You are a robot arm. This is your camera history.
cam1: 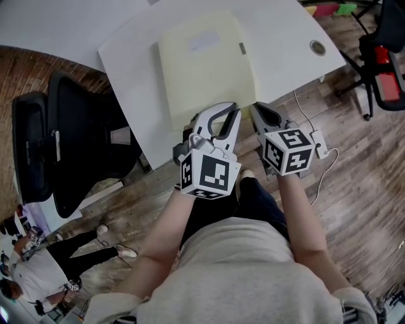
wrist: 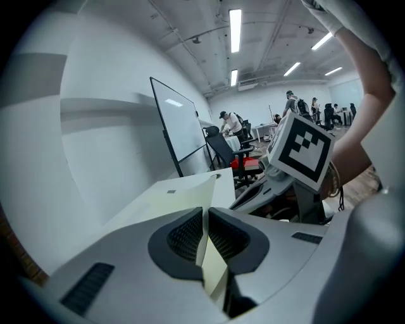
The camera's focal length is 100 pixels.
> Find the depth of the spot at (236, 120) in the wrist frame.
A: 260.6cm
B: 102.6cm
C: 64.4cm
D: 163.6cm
A
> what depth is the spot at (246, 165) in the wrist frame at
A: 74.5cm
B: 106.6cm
B
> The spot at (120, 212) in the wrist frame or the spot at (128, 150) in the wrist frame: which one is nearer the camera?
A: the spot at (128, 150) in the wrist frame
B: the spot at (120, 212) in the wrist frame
B
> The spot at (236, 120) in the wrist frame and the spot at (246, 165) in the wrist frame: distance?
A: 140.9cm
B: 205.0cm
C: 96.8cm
B
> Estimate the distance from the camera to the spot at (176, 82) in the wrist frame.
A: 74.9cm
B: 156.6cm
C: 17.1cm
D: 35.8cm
B
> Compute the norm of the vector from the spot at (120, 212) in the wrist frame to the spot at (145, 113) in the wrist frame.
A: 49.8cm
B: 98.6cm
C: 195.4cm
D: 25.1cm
B
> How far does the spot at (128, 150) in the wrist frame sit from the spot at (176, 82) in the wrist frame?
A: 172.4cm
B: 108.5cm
A
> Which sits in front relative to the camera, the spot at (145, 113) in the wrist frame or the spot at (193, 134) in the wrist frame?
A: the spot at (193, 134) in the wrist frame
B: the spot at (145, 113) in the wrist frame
B
